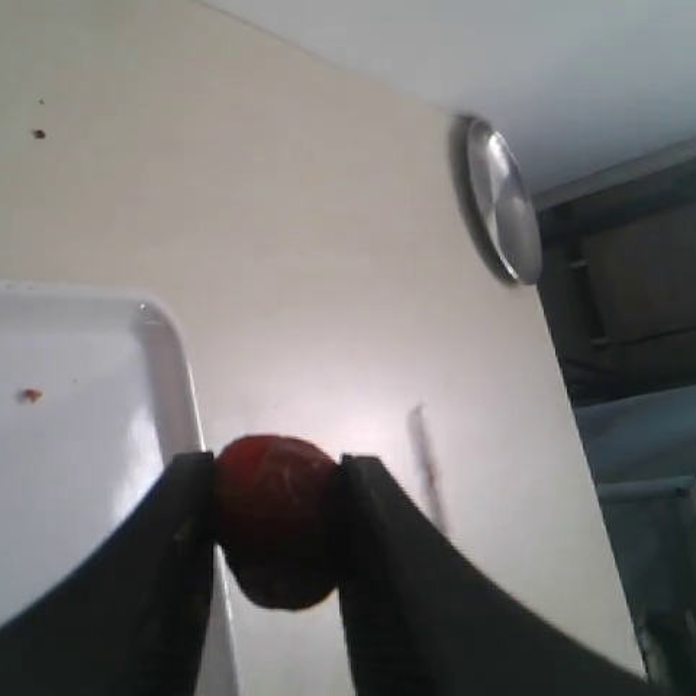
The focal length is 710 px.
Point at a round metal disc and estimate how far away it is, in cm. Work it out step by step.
Location: (503, 203)
Edges: (472, 122), (533, 283)
Apparent size = √((533 − 472)² + (283 − 122)²) = 172 px
Real size ≈ 20.1 cm
Distance from the camera = focal length × real size / apparent size = 710 × 20.1 / 172 = 83.0 cm
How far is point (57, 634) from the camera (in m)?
0.067
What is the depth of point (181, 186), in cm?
38.9
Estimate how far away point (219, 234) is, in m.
0.405
